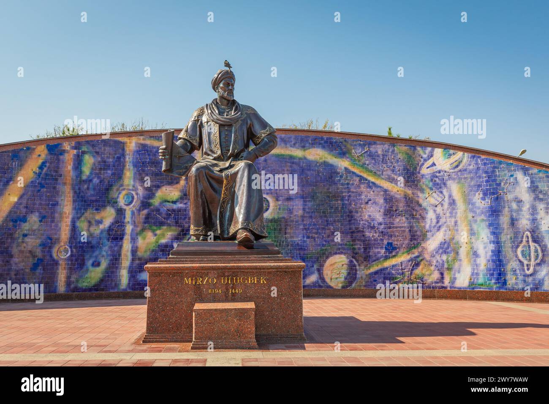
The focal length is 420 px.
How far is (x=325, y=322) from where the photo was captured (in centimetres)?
729

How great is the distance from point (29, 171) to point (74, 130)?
14.5 m

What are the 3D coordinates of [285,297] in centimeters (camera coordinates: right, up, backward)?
(15, -125, -552)

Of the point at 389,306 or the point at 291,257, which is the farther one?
the point at 291,257

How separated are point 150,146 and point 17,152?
3.62m

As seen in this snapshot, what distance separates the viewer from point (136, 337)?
5895mm

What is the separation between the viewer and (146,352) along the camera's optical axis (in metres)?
4.84

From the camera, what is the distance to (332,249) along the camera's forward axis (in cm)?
1272

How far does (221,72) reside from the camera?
6.77m

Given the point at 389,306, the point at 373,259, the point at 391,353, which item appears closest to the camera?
the point at 391,353

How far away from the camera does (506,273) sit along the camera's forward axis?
36.7 ft

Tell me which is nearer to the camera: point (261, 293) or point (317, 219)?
point (261, 293)

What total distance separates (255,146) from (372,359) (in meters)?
3.69

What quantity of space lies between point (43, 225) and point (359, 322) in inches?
364

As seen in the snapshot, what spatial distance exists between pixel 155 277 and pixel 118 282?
7369 mm

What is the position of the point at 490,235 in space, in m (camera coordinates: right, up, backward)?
(5.86, -0.90, -11.48)

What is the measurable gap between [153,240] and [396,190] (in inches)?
292

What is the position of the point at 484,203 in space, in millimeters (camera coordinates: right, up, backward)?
(5793, -29, -11664)

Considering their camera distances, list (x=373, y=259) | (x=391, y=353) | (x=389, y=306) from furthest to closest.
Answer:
(x=373, y=259), (x=389, y=306), (x=391, y=353)

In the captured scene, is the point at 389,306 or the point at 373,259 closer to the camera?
the point at 389,306

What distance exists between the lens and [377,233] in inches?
497

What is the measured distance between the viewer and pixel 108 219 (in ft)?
40.6

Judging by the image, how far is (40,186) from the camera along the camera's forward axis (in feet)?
39.3
